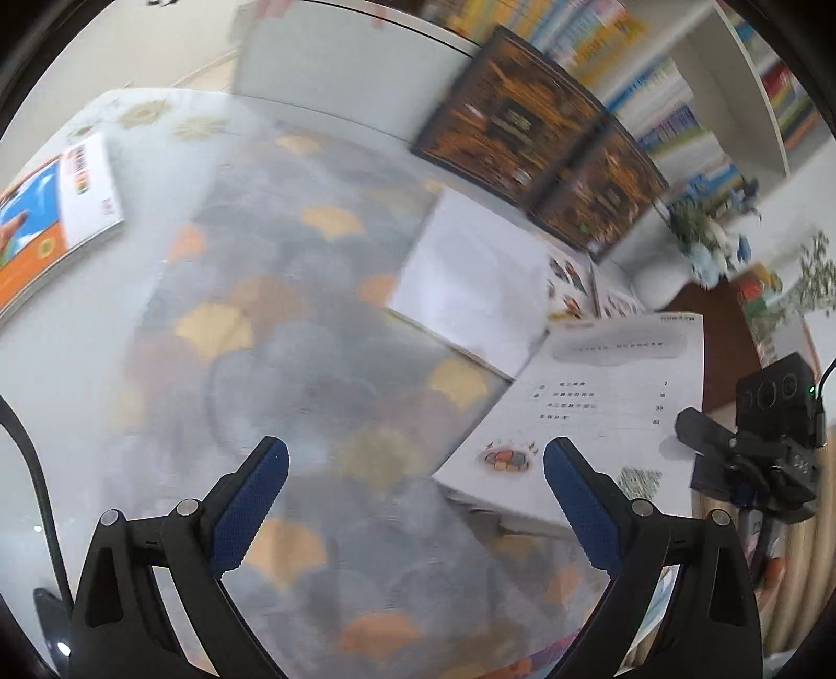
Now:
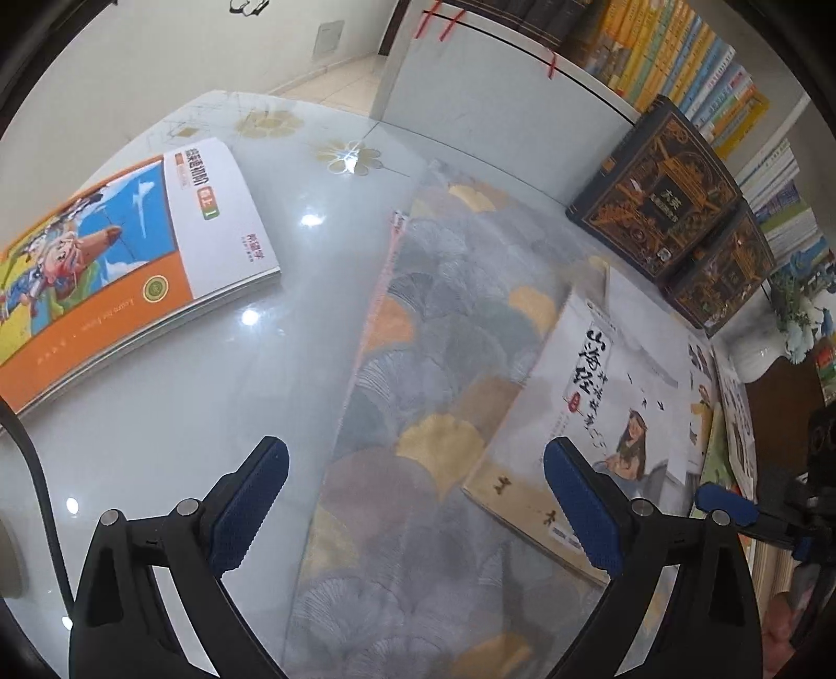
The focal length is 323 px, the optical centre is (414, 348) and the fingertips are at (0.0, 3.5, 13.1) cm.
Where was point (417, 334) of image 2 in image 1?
[207, 248]
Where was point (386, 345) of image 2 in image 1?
[182, 258]
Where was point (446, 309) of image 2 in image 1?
[236, 229]
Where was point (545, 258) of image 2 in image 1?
[366, 186]
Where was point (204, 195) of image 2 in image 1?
[81, 177]
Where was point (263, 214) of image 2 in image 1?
[120, 183]
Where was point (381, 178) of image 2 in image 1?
[220, 141]
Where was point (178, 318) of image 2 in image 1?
[56, 267]
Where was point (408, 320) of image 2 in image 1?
[203, 239]
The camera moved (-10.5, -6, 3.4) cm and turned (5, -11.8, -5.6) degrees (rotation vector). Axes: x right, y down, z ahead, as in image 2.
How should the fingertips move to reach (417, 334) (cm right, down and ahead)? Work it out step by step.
Same point in image 1: (207, 248)
Lens distortion: too large to triangulate
Depth by eye ~ 19.5 cm
Right of the camera = (x - centre x) * depth / focal length = (417 - 414) * 19.5 / 323 = 0.2 cm
Down from the camera = (y - centre y) * depth / focal length = (334 - 348) * 19.5 / 323 = -0.8 cm
From the fingertips = (right, down, depth) - fingertips = (0.2, -0.8, 19.5) - (0.0, 3.5, 13.1) = (0.2, -4.3, 6.4) cm
Between the fingers? no
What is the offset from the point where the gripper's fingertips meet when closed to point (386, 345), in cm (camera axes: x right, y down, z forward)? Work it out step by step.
Same point in image 1: (182, 258)
Lens distortion: too large to triangulate
Depth by eye ~ 18.6 cm
Right of the camera = (x - centre x) * depth / focal length = (386 - 414) * 18.6 / 323 = -1.6 cm
Down from the camera = (y - centre y) * depth / focal length = (345 - 348) * 18.6 / 323 = -0.2 cm
From the fingertips = (right, down, depth) - fingertips = (-1.6, -0.2, 18.6) - (0.0, 3.5, 13.1) = (-1.6, -3.7, 5.5) cm
Between the fingers? no
